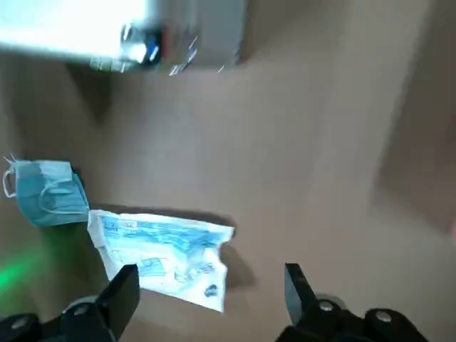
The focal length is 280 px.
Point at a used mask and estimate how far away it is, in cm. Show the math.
Location: (50, 195)
Endpoints: (45, 226), (46, 160)
Span in pixels = sqrt((46 - 45)^2 + (226 - 160)^2) = 66 px
True span ≈ 10.3 cm
Depth = focal length * true span / span in pixels = 280 * 10.3 / 66 = 43.7 cm
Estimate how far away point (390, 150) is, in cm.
26.4
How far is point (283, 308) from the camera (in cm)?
37.3
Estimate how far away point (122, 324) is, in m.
0.12
